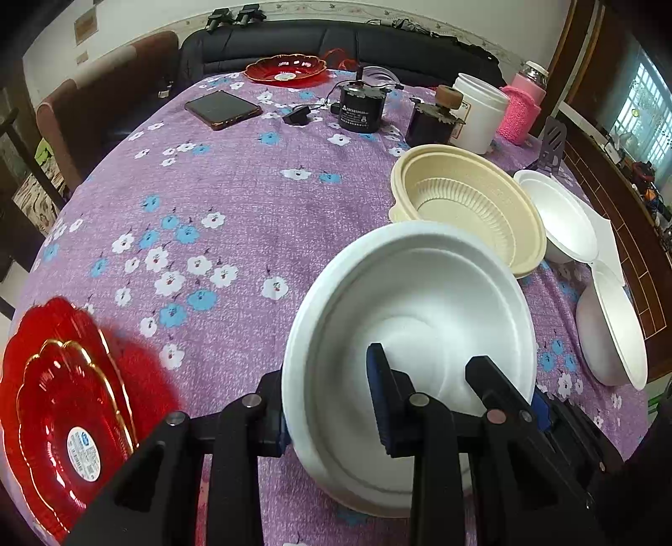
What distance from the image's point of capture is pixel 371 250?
103 millimetres

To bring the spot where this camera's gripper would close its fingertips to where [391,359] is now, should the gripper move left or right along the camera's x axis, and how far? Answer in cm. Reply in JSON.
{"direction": "right", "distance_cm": 3.0}

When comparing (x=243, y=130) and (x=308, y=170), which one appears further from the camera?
(x=243, y=130)

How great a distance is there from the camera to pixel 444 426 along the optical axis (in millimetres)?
64

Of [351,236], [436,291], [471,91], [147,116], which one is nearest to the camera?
[436,291]

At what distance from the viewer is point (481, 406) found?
0.11 m

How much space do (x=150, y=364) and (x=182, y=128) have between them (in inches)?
13.02

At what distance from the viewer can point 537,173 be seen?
22.6cm

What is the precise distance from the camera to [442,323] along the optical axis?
0.14 meters

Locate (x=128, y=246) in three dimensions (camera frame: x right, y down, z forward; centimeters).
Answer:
(-19.0, -3.4, 17.9)

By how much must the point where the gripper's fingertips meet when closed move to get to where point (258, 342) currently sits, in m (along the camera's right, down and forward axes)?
(-0.049, 0.003, 0.026)

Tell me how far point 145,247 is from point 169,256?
0.03m

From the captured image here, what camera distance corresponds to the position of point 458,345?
0.449ft

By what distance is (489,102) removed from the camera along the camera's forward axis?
0.754 ft

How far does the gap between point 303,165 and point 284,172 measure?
0.90 inches

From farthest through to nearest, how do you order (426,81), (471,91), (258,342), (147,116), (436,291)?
1. (426,81)
2. (147,116)
3. (471,91)
4. (258,342)
5. (436,291)

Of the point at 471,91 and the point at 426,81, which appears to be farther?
the point at 426,81

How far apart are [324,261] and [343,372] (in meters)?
0.09

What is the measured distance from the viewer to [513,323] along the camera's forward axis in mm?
117

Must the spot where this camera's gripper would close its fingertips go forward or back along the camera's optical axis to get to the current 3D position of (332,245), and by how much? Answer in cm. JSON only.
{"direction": "forward", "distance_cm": 6.9}

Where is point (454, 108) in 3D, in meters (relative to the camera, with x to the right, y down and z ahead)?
(0.144, -0.212, 0.236)

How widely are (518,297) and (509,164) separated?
0.34m

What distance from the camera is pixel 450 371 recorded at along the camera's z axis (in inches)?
5.25

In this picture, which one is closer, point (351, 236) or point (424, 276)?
point (424, 276)

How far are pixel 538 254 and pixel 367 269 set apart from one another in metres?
0.16

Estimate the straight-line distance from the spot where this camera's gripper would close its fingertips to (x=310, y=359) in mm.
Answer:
47

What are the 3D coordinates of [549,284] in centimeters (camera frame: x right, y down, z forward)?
(22.4, 0.2, 20.2)
